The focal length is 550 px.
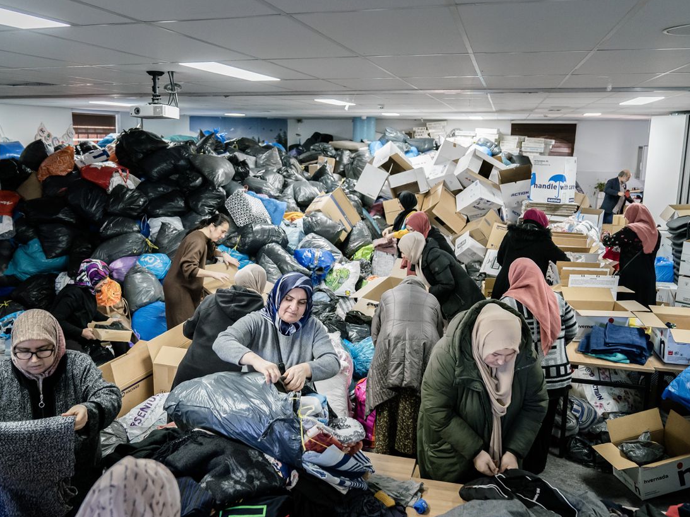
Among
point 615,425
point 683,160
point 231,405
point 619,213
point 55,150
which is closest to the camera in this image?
point 231,405

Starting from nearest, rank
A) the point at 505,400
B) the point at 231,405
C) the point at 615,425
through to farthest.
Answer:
1. the point at 231,405
2. the point at 505,400
3. the point at 615,425

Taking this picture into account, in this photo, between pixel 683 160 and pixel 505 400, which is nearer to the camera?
pixel 505 400

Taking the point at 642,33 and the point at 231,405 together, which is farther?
the point at 642,33

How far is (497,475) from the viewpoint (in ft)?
5.92

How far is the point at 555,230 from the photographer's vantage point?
580 cm

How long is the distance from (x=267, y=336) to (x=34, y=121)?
33.6 feet

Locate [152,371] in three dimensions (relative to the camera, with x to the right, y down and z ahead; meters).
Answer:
(-1.11, 0.65, 3.12)

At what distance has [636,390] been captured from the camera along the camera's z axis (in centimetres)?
342

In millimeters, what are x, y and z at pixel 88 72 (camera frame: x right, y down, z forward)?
(-1690, -1223, 3542)

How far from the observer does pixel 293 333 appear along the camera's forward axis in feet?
6.72

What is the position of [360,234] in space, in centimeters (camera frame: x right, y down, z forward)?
(17, -28, 643)

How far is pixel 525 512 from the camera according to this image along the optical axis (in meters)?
1.45

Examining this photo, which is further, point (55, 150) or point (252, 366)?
point (55, 150)

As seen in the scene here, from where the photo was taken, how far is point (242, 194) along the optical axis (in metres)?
5.46

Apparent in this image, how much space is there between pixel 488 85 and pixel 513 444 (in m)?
2.96

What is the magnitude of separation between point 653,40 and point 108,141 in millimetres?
7193

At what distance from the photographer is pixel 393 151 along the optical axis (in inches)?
305

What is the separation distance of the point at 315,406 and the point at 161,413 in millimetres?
1479

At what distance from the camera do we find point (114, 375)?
2834 mm

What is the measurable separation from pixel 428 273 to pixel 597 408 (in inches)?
53.4

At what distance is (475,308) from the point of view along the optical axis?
6.75 feet

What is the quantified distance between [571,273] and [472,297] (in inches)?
39.6
